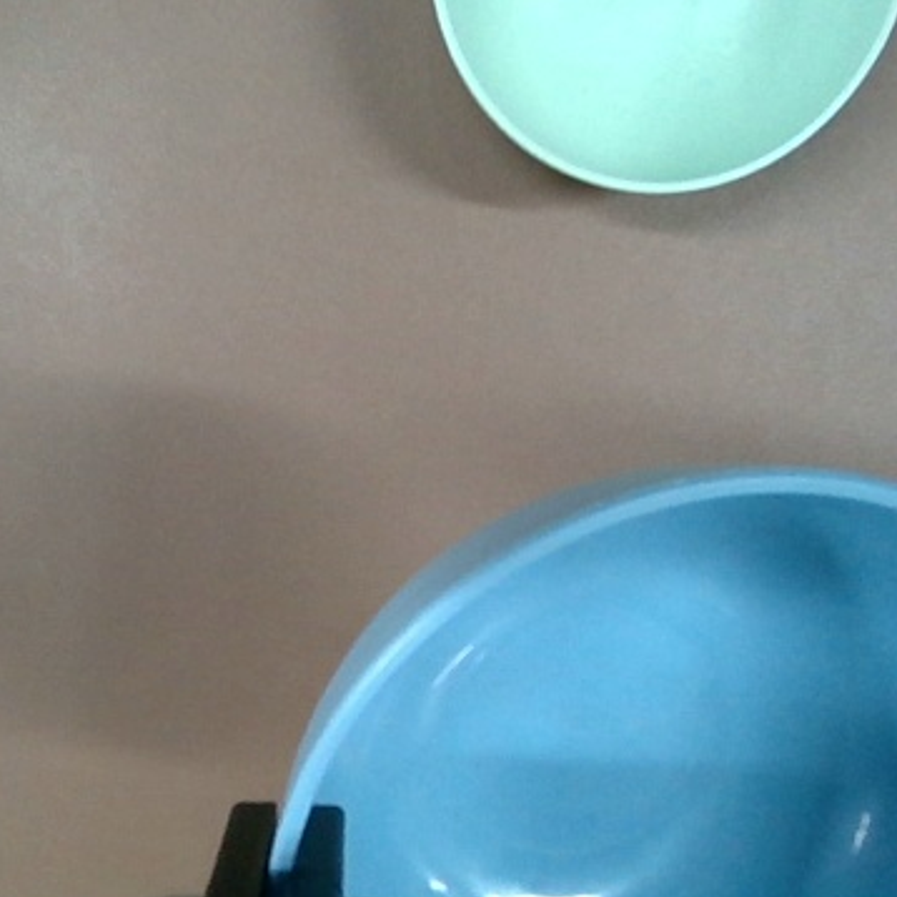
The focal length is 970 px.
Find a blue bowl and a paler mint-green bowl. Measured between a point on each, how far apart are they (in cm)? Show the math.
Blue bowl: at (757, 737), depth ≈ 18.8 cm
Paler mint-green bowl: at (652, 53), depth ≈ 31.4 cm
Difference in the image plane ≈ 19.7 cm
Depth difference = 31.4 - 18.8 = 12.6 cm
Total distance = sqrt(difference in the image plane^2 + depth difference^2) = sqrt(19.7^2 + 12.6^2) = 23.4 cm
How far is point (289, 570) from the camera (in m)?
0.365
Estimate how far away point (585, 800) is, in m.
0.194
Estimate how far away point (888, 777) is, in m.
0.179
